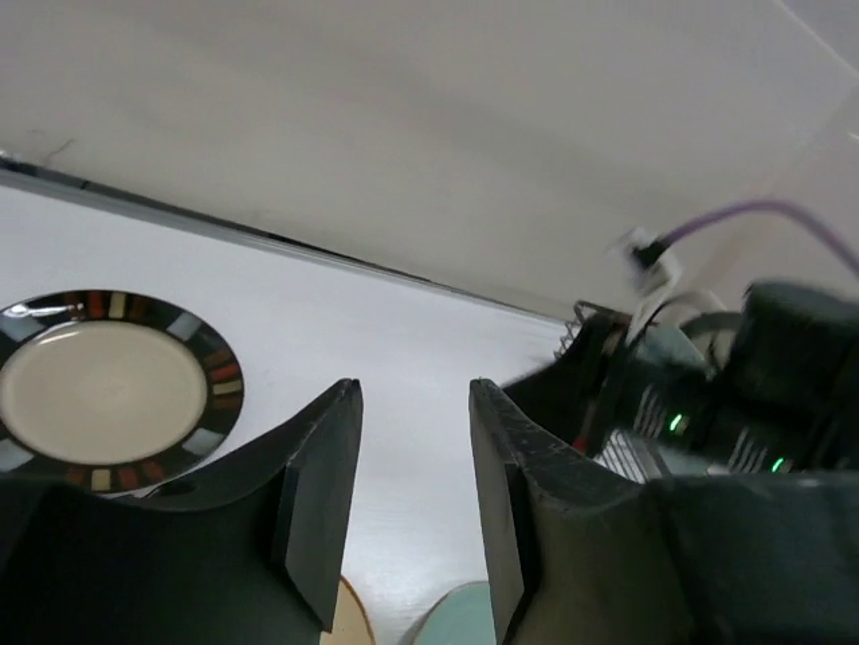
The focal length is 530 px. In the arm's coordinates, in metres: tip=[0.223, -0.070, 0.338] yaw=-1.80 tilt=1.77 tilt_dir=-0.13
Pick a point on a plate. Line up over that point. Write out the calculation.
Plate: at (124, 389)
Spot straight below the gripper: below the image
Gap right in the image ≈ -0.150 m
Gap up in the image ≈ 0.224 m
Image right, in the arm's axes = (cos(yaw), sin(yaw)) = (cos(-1.80), sin(-1.80)) = (-0.227, -0.974)
Image up, in the arm's axes = (-sin(yaw), cos(yaw)) = (0.974, -0.227)
Move = gap right * image right + gap up * image up = -0.150 * (-0.227, -0.974) + 0.224 * (0.974, -0.227) = (0.252, 0.095) m
New position = tip + move = (0.223, -0.070) + (0.252, 0.095) = (0.475, 0.025) m
Length of the move = sqrt(0.252^2 + 0.095^2) = 0.269 m
Lined up already (within 0.02 m)? 0.269 >= 0.02, so no
